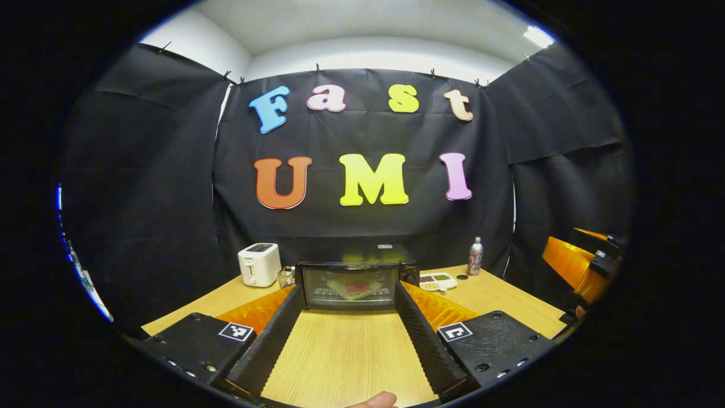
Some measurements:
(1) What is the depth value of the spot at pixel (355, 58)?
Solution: About 990mm
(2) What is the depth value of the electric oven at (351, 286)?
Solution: About 476mm
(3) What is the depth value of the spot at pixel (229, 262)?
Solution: About 836mm
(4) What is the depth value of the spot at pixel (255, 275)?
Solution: About 568mm
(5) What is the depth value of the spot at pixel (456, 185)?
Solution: About 912mm
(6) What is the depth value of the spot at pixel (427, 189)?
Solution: About 908mm
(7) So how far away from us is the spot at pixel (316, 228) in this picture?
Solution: About 880mm
